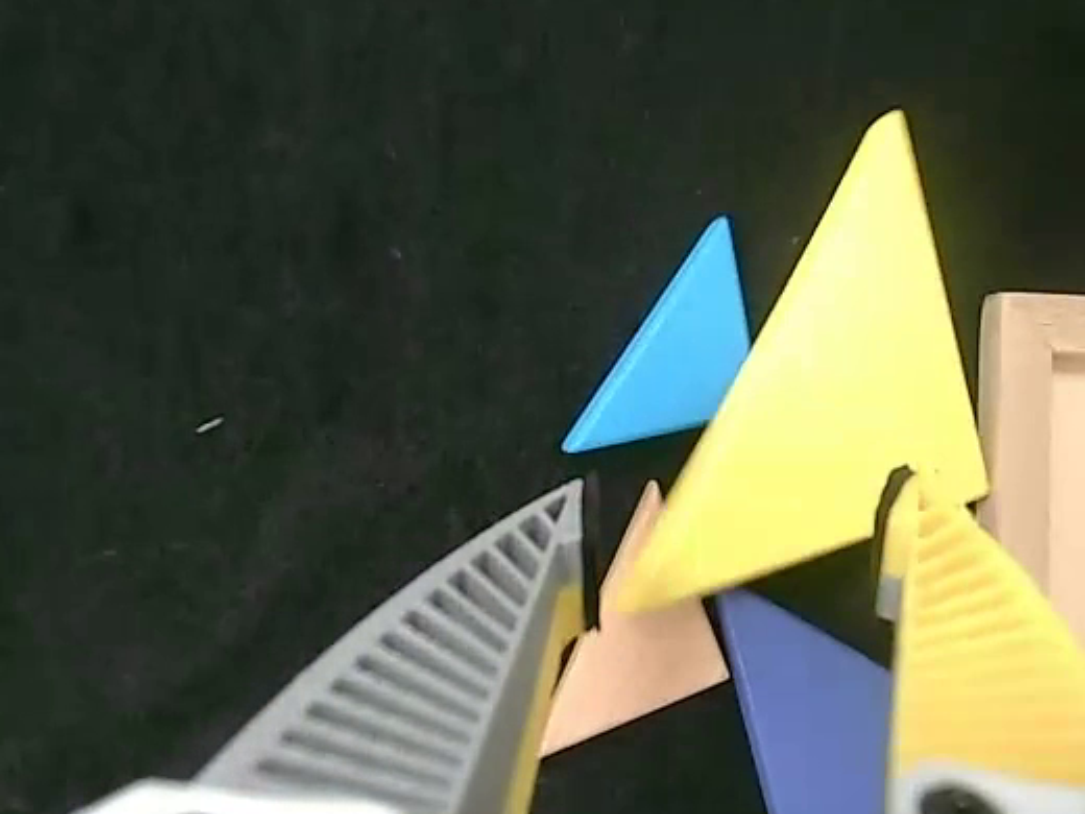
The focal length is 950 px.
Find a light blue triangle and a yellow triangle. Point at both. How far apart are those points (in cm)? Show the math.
Light blue triangle: pixel (677, 347), depth ≈ 15.9 cm
Yellow triangle: pixel (835, 418), depth ≈ 15.7 cm
Gap in the image plane ≈ 2.9 cm
Depth gap = 15.9 - 15.7 = 0.2 cm
Distance = sqrt(gap in the image plane^2 + depth gap^2) = sqrt(2.9^2 + 0.2^2) = 2.9 cm
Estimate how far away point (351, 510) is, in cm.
15.5
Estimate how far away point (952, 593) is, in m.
0.106
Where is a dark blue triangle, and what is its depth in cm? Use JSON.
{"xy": [816, 721], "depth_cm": 16.1}
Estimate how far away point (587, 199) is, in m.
0.163
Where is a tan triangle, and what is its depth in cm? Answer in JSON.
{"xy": [637, 654], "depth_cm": 15.8}
